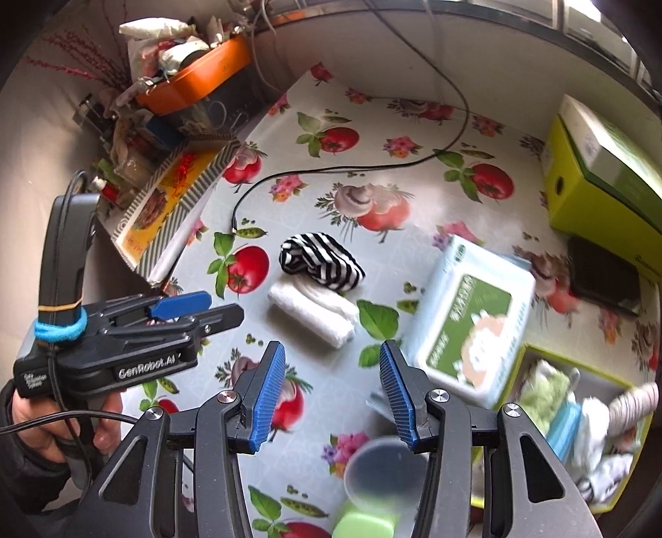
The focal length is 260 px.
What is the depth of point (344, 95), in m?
0.393
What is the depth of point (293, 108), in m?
0.368
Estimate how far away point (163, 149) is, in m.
0.505
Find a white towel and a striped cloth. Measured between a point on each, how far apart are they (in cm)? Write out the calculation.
White towel: pixel (329, 325), depth ≈ 23.9 cm
Striped cloth: pixel (318, 255), depth ≈ 24.8 cm
Difference across the image ≈ 6.9 cm
Depth difference = 24.8 - 23.9 = 0.9 cm
Straight-line distance = √(difference across the image² + depth difference²) = √(6.9² + 0.9²) = 7.0 cm
